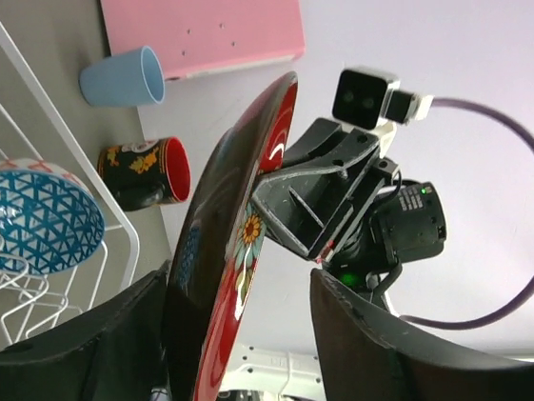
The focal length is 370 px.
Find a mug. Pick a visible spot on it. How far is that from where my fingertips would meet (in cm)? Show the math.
Where the fingertips would meet: pixel (236, 277), depth ≈ 14.9 cm
Mug: pixel (146, 173), depth ≈ 53.9 cm
Ahead = object depth - fingertip depth = 53.9 - 14.9 = 39.0 cm
Right of the fingertips ≈ -12.9 cm
Down from the fingertips ≈ -9.9 cm
Straight-line distance = sqrt(ahead^2 + right^2 + down^2) = sqrt(39.0^2 + (-12.9)^2 + (-9.9)^2) = 42.3 cm
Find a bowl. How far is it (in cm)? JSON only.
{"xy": [25, 214], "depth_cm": 30.9}
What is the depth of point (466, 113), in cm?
66.8
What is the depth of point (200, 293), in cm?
11.1
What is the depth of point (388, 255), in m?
0.347
